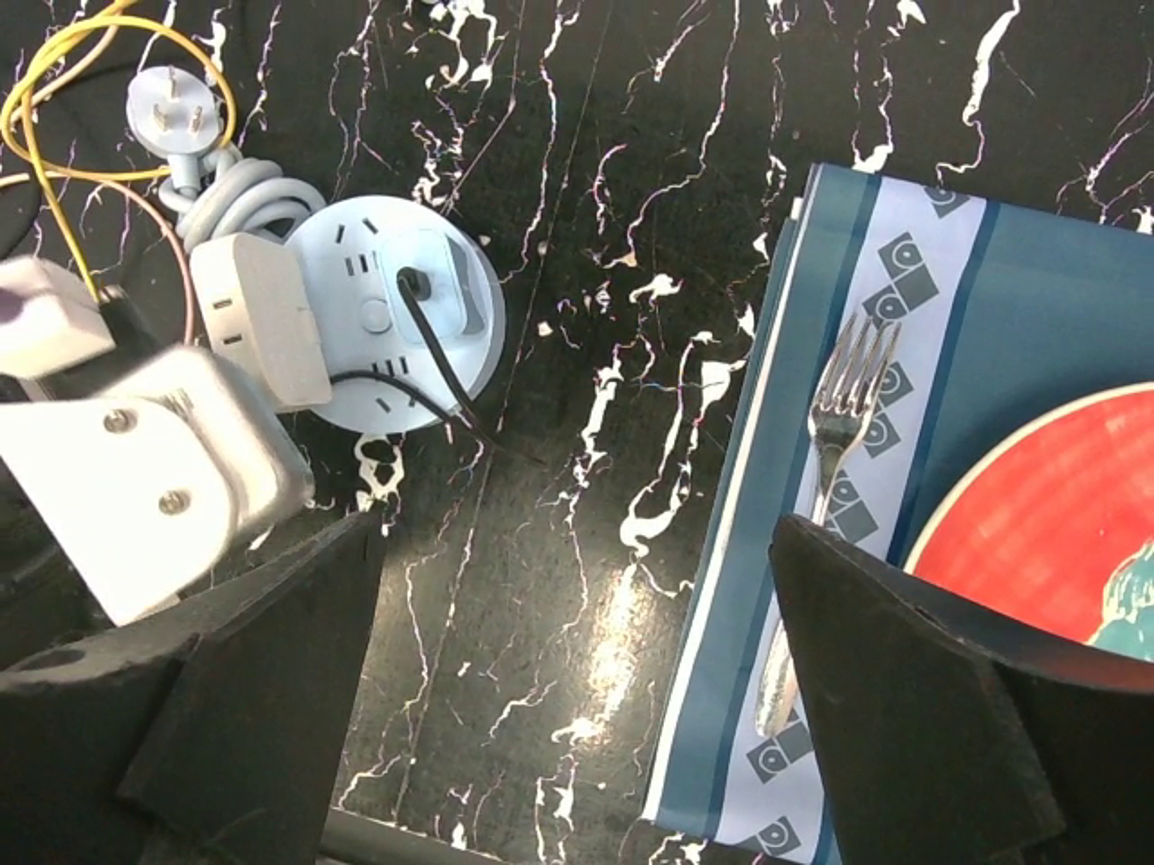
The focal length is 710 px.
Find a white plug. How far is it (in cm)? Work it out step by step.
Position in the image: (170, 109)
Endpoints: (147, 149), (213, 95)
Size in pixels = sqrt((213 - 147)^2 + (149 - 95)^2) = 85 px
Actual size: about 3.7 cm
Distance from the camera = focal length * actual size / size in pixels = 710 * 3.7 / 85 = 30.9 cm
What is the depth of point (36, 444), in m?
0.14
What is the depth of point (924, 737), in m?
0.08
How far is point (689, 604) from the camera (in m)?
0.33
